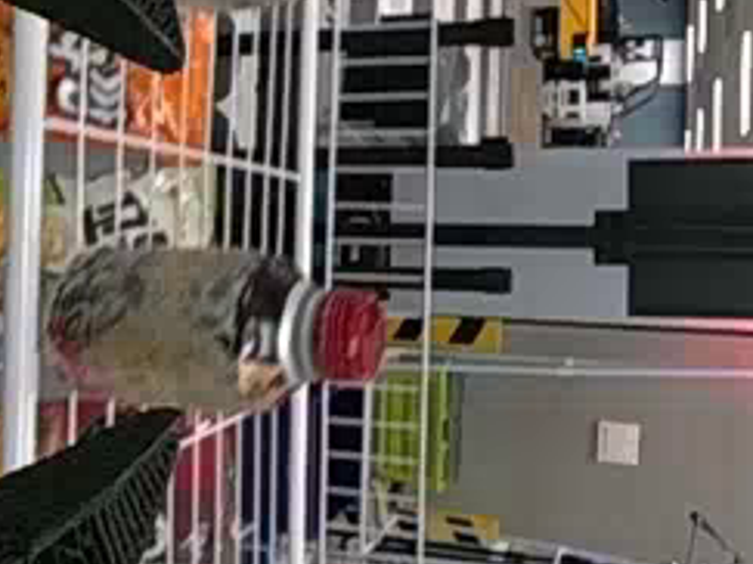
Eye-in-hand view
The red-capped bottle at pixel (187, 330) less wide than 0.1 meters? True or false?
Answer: True.
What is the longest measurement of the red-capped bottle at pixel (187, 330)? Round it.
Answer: 0.13 meters.
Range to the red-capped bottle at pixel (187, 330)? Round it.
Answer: 0.25 meters.
